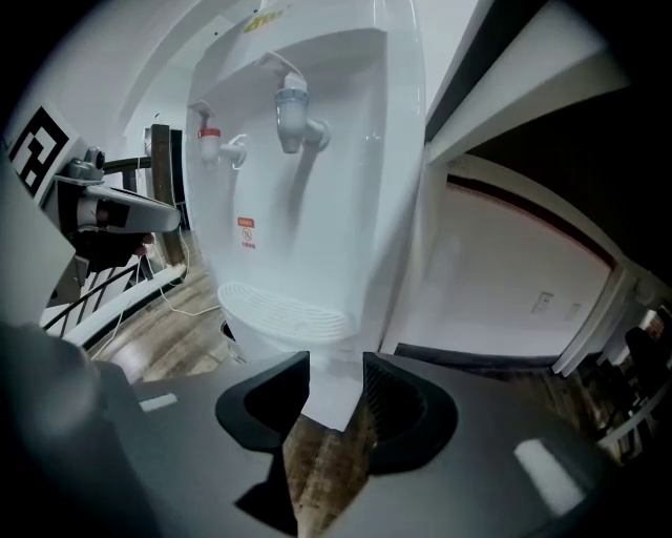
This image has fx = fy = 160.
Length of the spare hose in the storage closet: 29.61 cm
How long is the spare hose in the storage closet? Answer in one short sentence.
The spare hose is 29.61 cm long.
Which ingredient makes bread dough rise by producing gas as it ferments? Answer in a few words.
Yeast
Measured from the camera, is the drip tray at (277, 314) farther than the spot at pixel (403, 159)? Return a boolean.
True
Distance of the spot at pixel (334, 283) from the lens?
17.8 centimetres.
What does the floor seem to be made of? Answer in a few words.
Wood or wood-look planks
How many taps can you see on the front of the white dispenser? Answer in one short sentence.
There are two taps on the dispenser.
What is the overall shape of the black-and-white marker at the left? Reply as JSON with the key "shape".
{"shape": "square"}
